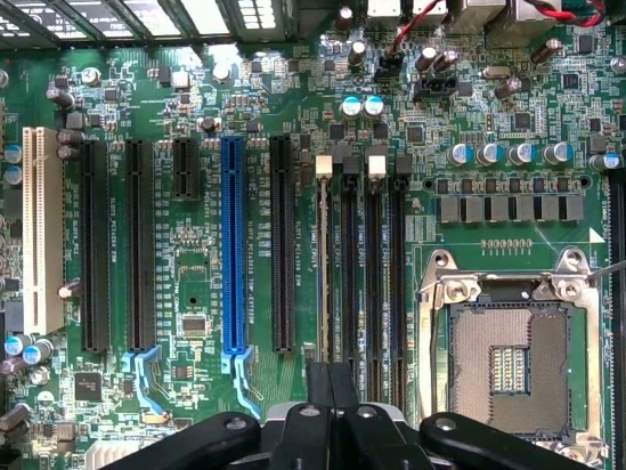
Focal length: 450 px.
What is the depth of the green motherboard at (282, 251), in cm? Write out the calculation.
True size ≈ 23.6 cm
Endpoints: (61, 255), (608, 246)
Apparent size = √((608 − 61)² + (255 − 246)²) = 547 px
Distance from the camera = focal length × true size / apparent size = 450 × 23.6 / 547 = 19.4 cm
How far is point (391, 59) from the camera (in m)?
0.179
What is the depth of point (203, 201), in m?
0.196
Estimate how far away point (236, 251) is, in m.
0.189
